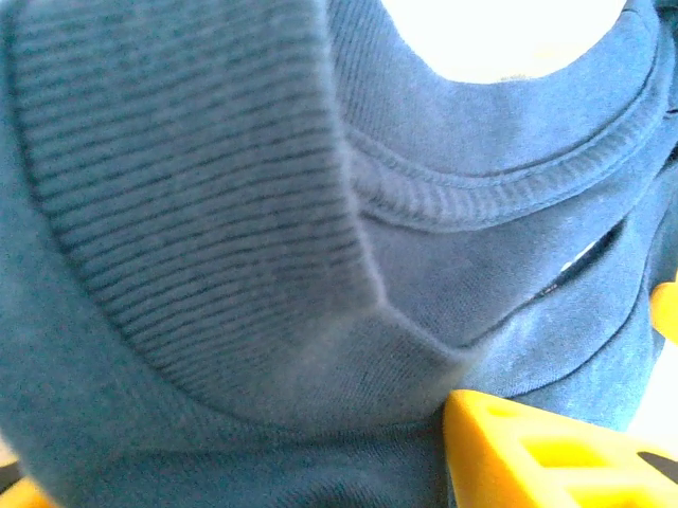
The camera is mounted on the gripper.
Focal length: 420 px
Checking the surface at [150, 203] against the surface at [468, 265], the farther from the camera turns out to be the surface at [468, 265].
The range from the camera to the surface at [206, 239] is 52 mm.
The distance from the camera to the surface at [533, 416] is 75 mm.
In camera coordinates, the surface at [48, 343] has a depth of 50 mm.
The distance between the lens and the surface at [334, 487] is 67 mm.
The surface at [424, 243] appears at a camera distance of 77 mm.
